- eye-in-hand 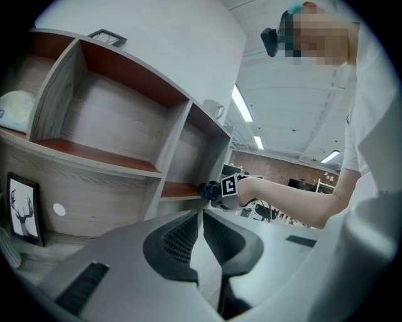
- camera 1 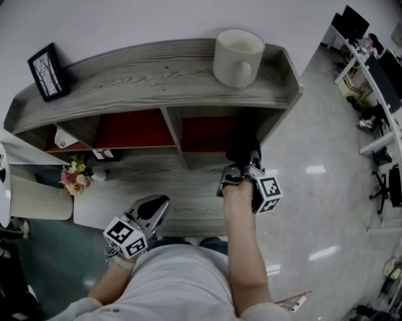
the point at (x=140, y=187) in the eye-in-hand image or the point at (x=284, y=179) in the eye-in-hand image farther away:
the point at (x=284, y=179) in the eye-in-hand image
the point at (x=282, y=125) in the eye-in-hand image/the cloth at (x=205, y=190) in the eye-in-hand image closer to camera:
the cloth at (x=205, y=190) in the eye-in-hand image
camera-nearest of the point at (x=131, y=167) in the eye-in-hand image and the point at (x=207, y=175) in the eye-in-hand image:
the point at (x=131, y=167) in the eye-in-hand image
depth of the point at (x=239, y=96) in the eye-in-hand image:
58 in
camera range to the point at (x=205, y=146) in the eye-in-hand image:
19 in
